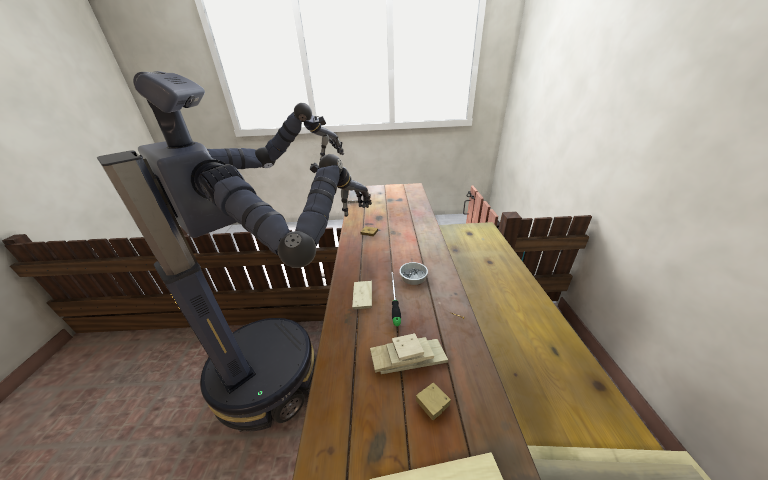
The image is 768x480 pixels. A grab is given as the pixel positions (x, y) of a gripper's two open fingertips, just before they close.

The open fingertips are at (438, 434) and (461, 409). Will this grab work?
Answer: No

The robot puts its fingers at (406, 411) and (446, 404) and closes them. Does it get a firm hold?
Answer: No

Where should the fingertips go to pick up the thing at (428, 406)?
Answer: [[416, 412], [440, 385]]

